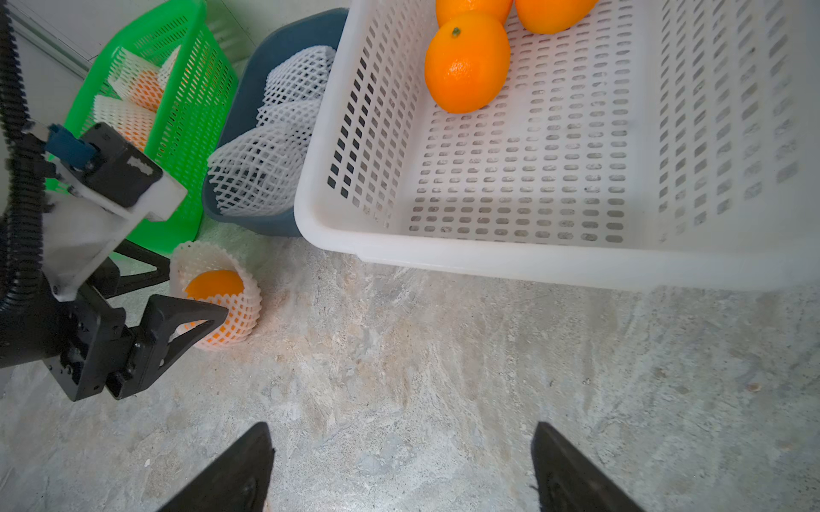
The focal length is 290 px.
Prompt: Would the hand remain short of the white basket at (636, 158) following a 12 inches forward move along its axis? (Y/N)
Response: N

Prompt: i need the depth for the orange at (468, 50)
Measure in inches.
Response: 9.6

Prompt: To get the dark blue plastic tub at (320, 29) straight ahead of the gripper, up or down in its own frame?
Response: up

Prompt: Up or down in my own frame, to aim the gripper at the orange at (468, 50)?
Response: up

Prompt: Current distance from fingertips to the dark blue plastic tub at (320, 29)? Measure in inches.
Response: 16.4

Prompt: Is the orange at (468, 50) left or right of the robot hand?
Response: right

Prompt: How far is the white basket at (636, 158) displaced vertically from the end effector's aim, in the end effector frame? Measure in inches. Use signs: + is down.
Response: -2.4

